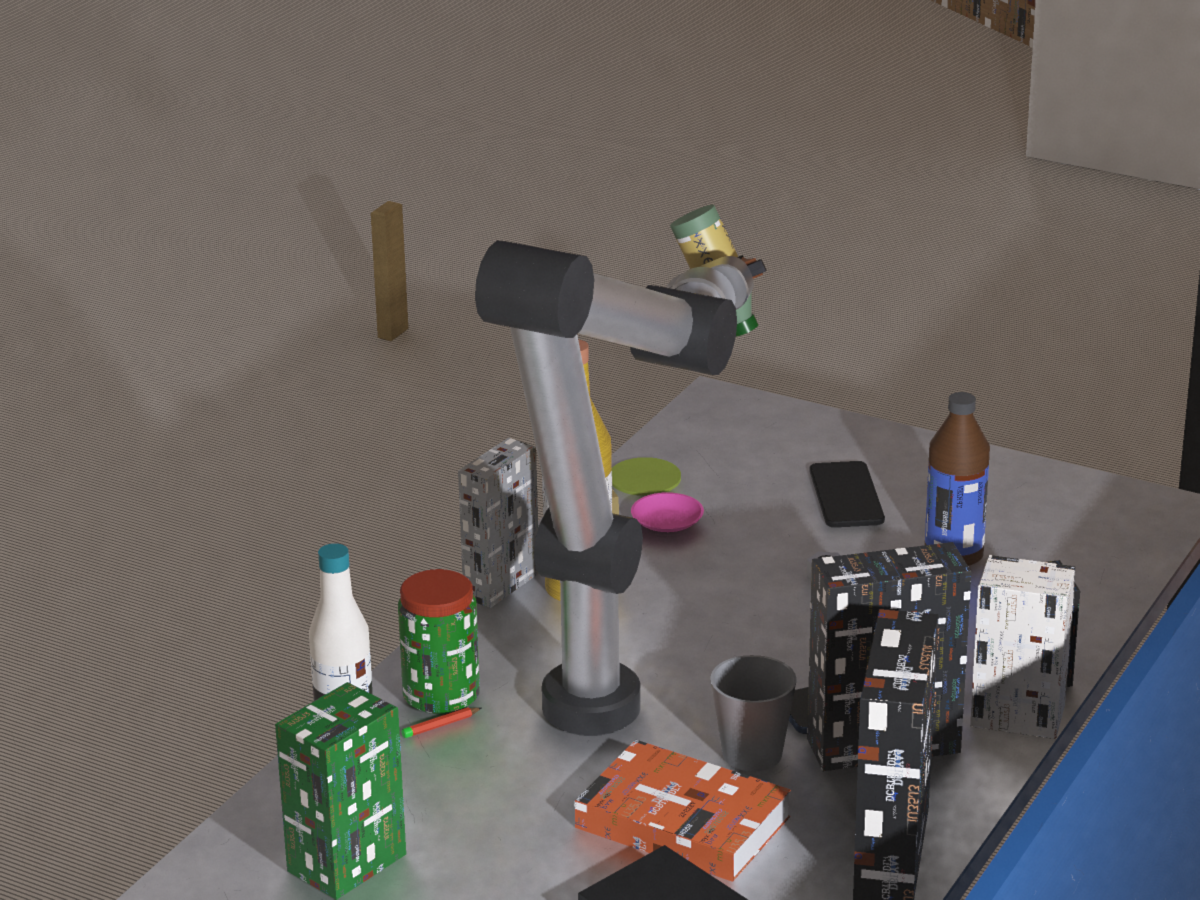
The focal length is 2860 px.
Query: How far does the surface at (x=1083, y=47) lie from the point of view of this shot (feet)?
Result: about 20.1 ft
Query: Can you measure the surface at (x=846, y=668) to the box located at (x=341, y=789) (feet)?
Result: about 1.7 ft
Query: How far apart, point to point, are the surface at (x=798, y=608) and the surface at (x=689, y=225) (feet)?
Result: about 1.5 ft
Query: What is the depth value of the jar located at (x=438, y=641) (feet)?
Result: about 9.6 ft
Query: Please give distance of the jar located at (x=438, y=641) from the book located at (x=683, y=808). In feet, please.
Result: about 1.1 ft
